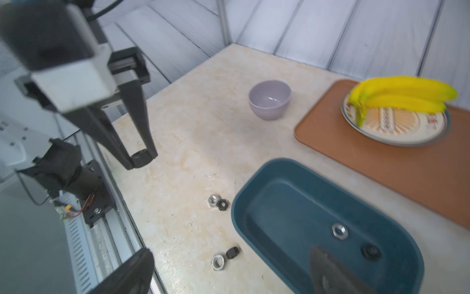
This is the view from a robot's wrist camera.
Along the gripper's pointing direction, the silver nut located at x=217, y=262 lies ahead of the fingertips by 12.6 cm.
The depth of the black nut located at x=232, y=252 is 29.2 cm.
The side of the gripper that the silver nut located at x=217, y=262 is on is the left.
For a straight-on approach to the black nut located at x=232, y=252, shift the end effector 0.0 cm left and 18.4 cm down.
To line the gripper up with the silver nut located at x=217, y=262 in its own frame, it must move 20.7 cm down.
